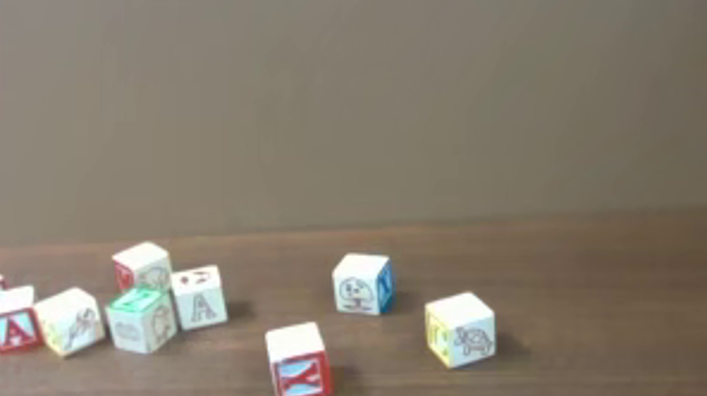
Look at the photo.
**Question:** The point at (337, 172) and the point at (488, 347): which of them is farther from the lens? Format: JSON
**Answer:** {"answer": "point at (337, 172)"}

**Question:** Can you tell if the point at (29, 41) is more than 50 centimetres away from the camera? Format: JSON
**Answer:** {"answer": true}

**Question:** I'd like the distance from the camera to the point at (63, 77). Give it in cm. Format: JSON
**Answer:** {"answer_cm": 62.3}

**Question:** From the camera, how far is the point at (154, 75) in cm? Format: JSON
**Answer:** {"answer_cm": 61.6}

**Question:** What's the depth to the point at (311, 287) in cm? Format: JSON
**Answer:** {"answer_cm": 55.8}

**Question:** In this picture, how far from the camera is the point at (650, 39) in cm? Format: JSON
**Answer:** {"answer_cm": 57.2}

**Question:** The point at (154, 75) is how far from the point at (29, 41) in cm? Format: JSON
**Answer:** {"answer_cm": 9.8}

